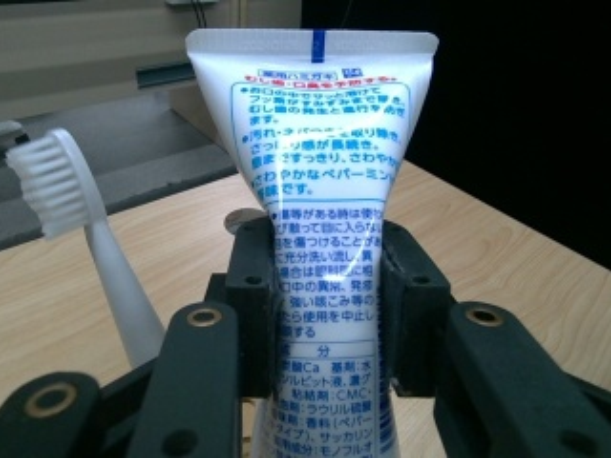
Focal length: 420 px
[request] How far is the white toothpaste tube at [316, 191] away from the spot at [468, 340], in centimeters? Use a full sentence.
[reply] As the crow flies, the white toothpaste tube at [316, 191] to the spot at [468, 340] is 4.3 cm.
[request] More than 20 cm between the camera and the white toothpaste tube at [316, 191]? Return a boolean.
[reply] False
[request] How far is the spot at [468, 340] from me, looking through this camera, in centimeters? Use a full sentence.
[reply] In camera coordinates, the spot at [468, 340] has a depth of 6.8 cm.
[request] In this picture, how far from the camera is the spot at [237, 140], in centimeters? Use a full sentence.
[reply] The spot at [237, 140] lies at roughly 9.6 cm from the camera.
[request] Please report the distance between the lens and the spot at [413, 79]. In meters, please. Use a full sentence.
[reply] In camera coordinates, the spot at [413, 79] has a depth of 0.101 m.
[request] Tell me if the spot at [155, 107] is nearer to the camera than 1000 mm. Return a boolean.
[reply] False
